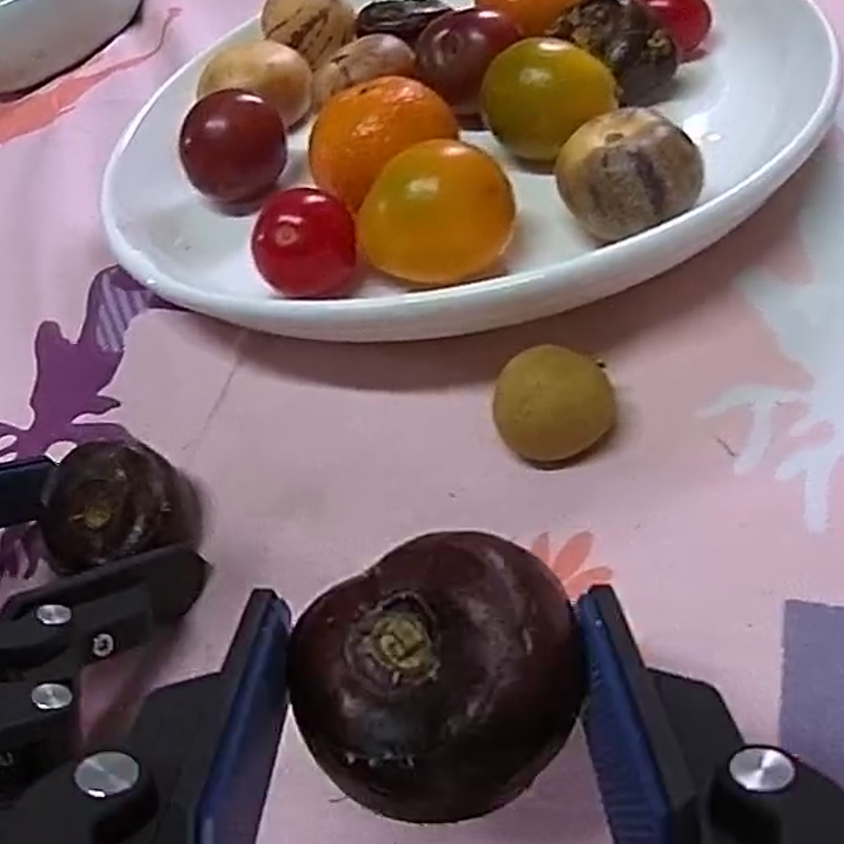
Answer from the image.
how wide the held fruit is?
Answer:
0.040 m.
